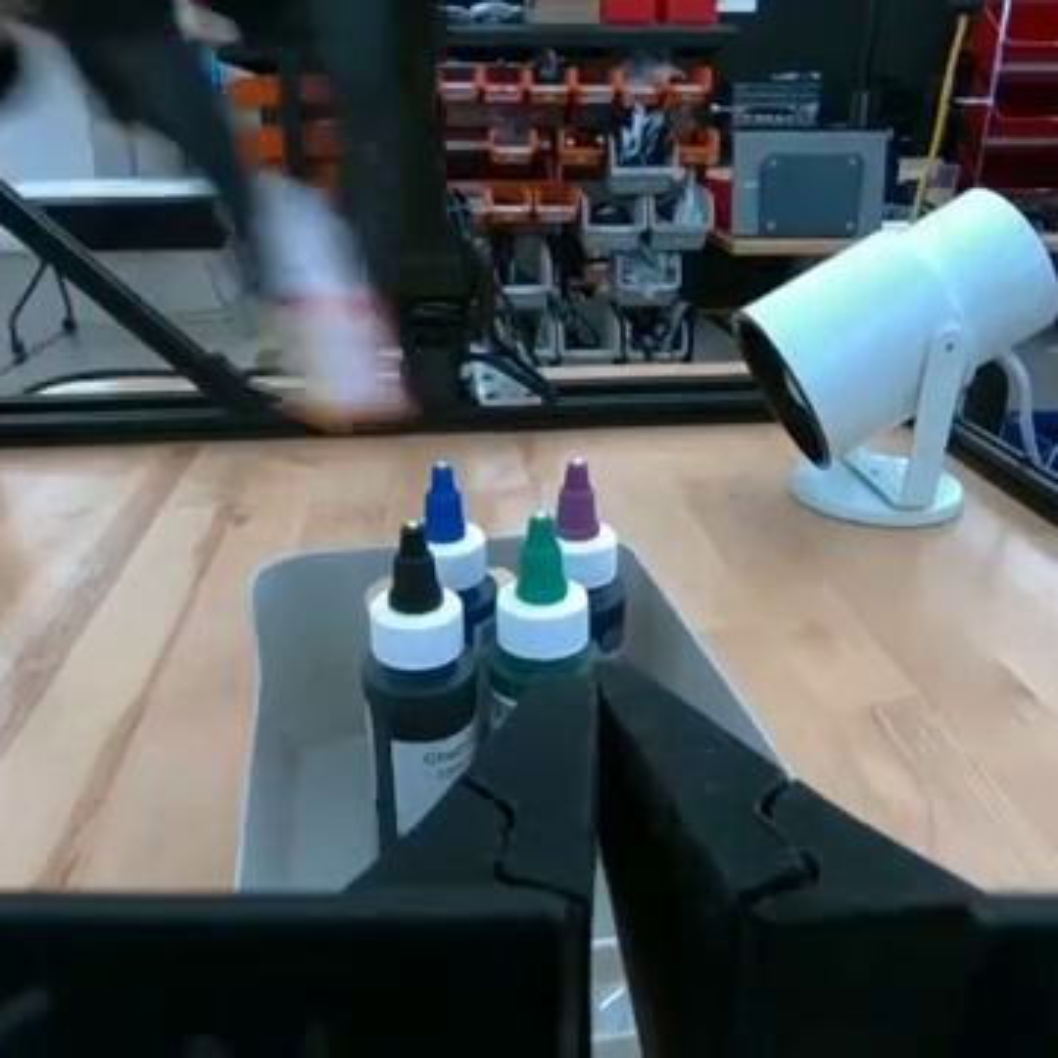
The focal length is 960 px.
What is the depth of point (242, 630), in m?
0.46
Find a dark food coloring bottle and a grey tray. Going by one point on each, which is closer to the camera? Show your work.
Dark food coloring bottle: at (418, 671), depth: about 27.1 cm
Grey tray: at (307, 833), depth: about 32.9 cm
Comparison: 27.1 < 32.9
Answer: dark food coloring bottle
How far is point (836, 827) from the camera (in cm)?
6.7
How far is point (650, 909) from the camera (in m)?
0.08
